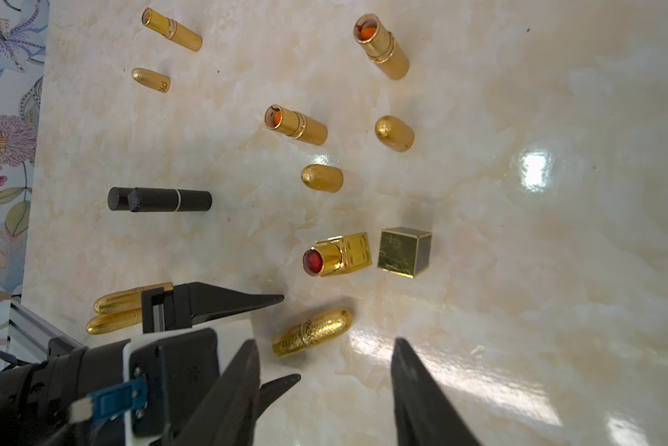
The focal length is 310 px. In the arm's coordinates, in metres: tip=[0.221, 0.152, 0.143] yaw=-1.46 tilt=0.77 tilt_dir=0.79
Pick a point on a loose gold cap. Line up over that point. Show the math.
Loose gold cap: at (150, 81)
Spot straight below the gripper: (428, 286)
Offset right in the picture ≈ -0.302 m
Offset up in the picture ≈ 0.187 m
Picture right, in the arm's axes = (cos(yaw), sin(yaw)) = (cos(-1.46), sin(-1.46)) = (0.111, -0.994)
Picture up, in the arm's axes = (-sin(yaw), cos(yaw)) = (0.994, 0.111)
Move = offset right * picture right + offset up * picture up = -0.302 * (0.111, -0.994) + 0.187 * (0.994, 0.111) = (0.152, 0.321) m
Goal = tip + move = (0.221, 0.152) + (0.152, 0.321) = (0.373, 0.473) m
Length of the move = sqrt(0.152^2 + 0.321^2) = 0.355 m
Lined up before the move (within 0.02 m)? 0.355 >= 0.02, so no
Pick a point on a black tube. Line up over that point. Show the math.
Black tube: at (160, 200)
Spot straight below the gripper: (428, 286)
Offset right in the picture ≈ -0.219 m
Offset up in the picture ≈ 0.055 m
Picture right, in the arm's axes = (cos(yaw), sin(yaw)) = (cos(-1.46), sin(-1.46)) = (0.111, -0.994)
Picture up, in the arm's axes = (-sin(yaw), cos(yaw)) = (0.994, 0.111)
Move = offset right * picture right + offset up * picture up = -0.219 * (0.111, -0.994) + 0.055 * (0.994, 0.111) = (0.030, 0.224) m
Goal = tip + move = (0.221, 0.152) + (0.030, 0.224) = (0.251, 0.376) m
Length of the move = sqrt(0.030^2 + 0.224^2) = 0.226 m
Lined up before the move (within 0.02 m)? 0.226 >= 0.02, so no
